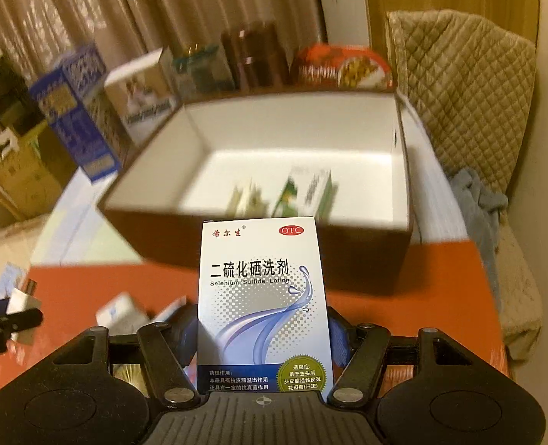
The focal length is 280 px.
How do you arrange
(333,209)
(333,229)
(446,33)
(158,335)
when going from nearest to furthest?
(158,335) → (333,229) → (333,209) → (446,33)

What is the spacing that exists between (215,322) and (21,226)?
1.59 meters

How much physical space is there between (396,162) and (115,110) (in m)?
0.60

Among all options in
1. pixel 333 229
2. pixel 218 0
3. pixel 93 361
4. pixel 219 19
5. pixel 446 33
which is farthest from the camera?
pixel 219 19

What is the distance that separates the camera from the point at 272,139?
0.46m

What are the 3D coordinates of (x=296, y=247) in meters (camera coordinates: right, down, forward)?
(0.011, 0.011, 0.133)

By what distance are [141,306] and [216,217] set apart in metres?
0.20

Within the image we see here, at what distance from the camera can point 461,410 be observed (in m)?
0.04

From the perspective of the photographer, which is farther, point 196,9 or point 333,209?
point 196,9

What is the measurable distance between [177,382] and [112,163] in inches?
23.89

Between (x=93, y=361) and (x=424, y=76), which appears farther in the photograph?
(x=424, y=76)

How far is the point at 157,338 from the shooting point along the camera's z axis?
3.21 inches

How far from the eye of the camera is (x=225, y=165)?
483 mm

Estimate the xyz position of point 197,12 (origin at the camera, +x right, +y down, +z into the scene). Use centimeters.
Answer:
(-36.2, -105.9, 112.2)

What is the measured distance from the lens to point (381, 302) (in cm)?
28.2

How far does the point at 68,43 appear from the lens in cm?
107.2

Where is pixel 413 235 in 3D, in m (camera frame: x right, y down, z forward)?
(0.170, 0.013, 0.324)

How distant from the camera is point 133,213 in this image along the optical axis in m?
0.28

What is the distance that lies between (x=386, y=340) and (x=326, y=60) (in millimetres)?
530

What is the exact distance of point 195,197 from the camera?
44.7 centimetres

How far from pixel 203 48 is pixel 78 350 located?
58.7cm

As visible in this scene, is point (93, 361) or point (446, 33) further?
point (446, 33)

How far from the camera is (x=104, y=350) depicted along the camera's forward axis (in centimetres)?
6.6
